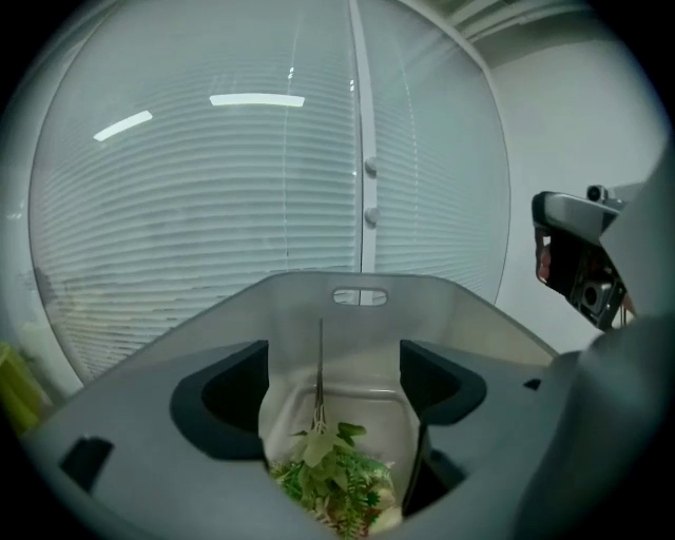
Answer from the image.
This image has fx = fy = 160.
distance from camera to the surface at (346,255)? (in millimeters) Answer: Approximately 333 millimeters.
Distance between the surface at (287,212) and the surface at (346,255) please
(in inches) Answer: Approximately 5.7 inches.
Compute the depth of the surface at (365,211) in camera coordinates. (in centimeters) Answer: Approximately 31.6 centimeters.
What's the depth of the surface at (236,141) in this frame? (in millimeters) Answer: Approximately 207 millimeters.
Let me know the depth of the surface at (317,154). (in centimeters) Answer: Approximately 26.5 centimeters.
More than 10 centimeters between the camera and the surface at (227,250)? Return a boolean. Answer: True
